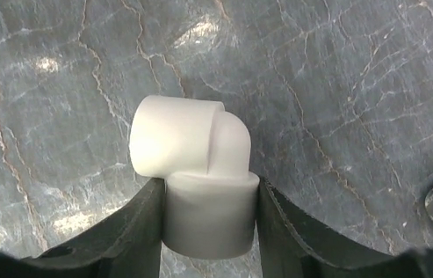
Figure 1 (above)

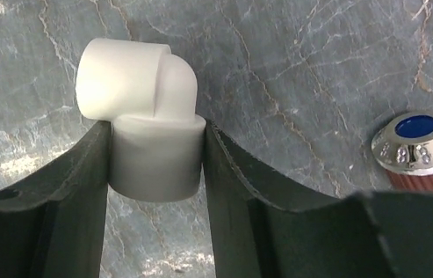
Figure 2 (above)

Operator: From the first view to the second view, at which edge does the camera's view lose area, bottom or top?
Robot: top
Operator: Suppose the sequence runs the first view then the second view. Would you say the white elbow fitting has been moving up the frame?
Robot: yes
